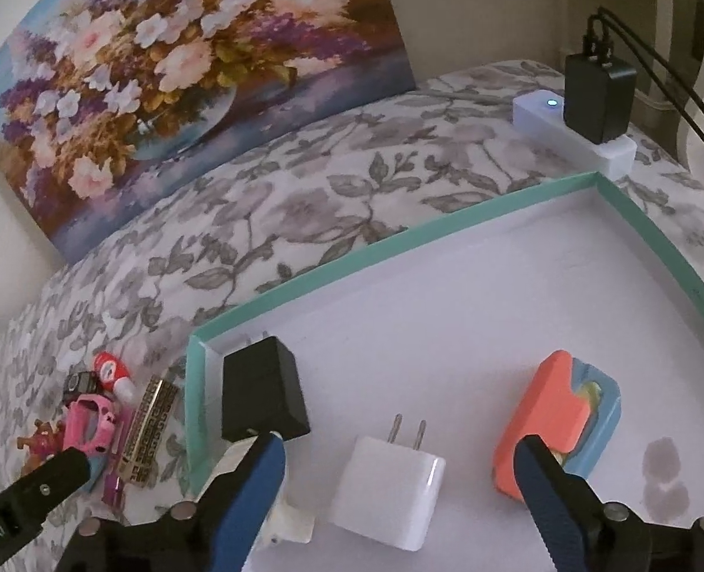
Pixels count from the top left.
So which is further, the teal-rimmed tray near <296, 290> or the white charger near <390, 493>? The teal-rimmed tray, it's more distant.
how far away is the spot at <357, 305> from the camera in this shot The spot at <357, 305> sits about 21.6 centimetres away.
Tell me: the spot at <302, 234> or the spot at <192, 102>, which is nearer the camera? The spot at <302, 234> is nearer the lens.
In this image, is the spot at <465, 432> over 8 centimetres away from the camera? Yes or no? Yes.
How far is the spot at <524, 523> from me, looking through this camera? It's about 11.9 centimetres away.
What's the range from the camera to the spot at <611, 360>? It's 14.7 centimetres away.
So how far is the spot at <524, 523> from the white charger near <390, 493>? Roughly 6.4 centimetres.
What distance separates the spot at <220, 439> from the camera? Its depth is about 19.1 centimetres.
